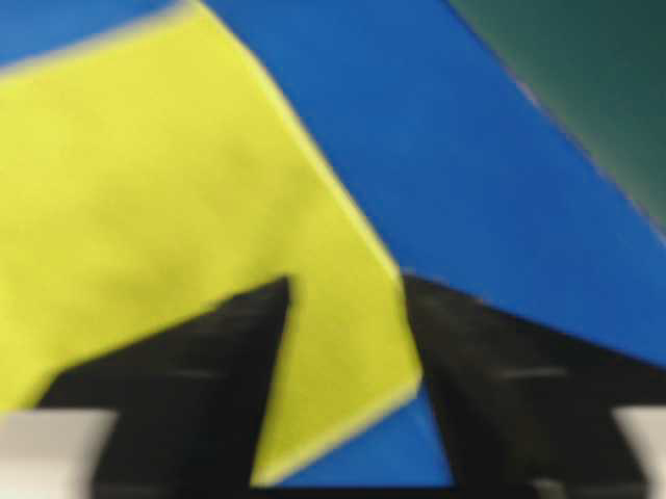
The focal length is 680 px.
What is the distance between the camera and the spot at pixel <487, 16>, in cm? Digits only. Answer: 44.1
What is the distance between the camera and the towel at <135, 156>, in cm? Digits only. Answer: 38.1
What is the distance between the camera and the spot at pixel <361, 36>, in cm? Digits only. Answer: 43.6
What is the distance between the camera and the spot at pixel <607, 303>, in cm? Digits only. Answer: 33.7
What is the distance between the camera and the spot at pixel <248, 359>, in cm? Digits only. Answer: 12.3
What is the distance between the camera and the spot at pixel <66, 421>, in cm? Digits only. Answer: 7.8
